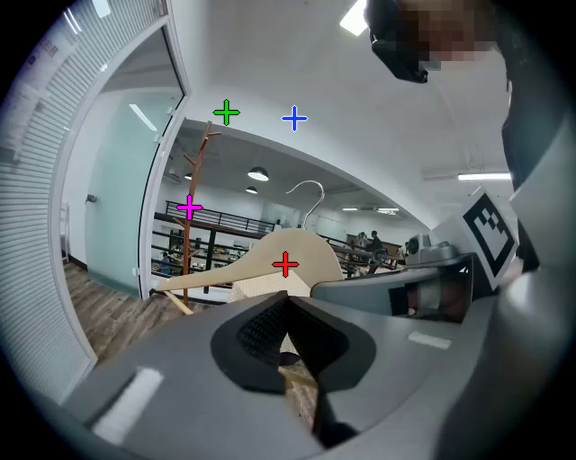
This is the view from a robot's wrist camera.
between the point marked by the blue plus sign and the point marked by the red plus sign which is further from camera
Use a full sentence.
Of the point marked by the blue plus sign and the point marked by the red plus sign, the camera is farther from the point marked by the blue plus sign.
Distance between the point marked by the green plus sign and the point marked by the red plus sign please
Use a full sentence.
A straight line from the point marked by the green plus sign to the point marked by the red plus sign would be 2.09 meters long.
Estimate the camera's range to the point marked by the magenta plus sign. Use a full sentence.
The point marked by the magenta plus sign appears at a camera distance of 0.75 meters.
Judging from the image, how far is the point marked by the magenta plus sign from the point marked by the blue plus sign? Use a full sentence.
distance from the point marked by the magenta plus sign to the point marked by the blue plus sign is roughly 1.89 meters
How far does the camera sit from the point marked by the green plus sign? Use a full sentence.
As far as I can tell, the point marked by the green plus sign is 1.33 meters from the camera.
